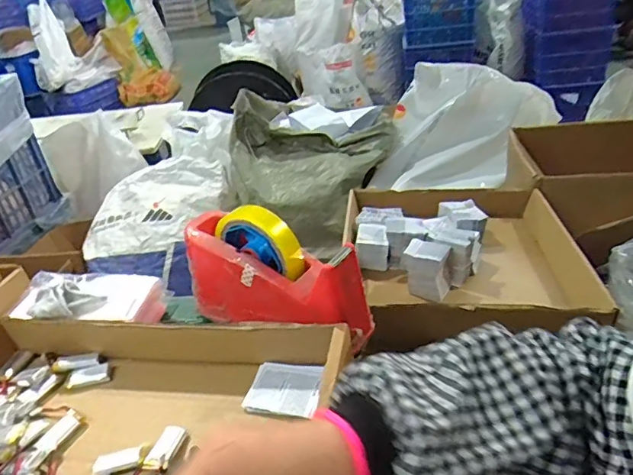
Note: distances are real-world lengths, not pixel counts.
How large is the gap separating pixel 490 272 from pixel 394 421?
0.627 meters

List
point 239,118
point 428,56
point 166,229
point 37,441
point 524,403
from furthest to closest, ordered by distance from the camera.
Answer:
1. point 428,56
2. point 239,118
3. point 166,229
4. point 37,441
5. point 524,403

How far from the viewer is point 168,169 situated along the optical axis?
1.298 m

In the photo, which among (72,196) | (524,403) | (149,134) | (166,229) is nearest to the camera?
(524,403)

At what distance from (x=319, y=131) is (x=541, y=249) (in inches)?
29.26

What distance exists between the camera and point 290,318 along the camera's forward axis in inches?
18.85

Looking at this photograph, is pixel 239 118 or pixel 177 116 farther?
pixel 177 116

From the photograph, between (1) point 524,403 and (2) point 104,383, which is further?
(2) point 104,383

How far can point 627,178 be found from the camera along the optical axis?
0.894 meters

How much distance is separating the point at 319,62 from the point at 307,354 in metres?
2.489

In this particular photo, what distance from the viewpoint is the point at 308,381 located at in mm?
451

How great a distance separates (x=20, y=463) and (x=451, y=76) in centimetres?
129.1

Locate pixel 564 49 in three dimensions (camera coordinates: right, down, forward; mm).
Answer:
(1244, -942, 2507)

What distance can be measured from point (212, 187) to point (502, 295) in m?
0.817

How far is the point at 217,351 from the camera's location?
1.583ft

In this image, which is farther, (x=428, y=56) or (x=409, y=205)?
(x=428, y=56)

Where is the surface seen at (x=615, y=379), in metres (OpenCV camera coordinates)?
(0.171, 0.082, 0.287)

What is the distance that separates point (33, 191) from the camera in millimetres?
1553

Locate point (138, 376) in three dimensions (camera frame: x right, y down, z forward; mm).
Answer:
(-176, 138, 494)

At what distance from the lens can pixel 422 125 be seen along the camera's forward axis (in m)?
1.503

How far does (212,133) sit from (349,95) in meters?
1.209

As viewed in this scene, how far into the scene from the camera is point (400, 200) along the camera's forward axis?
1006 mm

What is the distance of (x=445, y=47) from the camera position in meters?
2.517
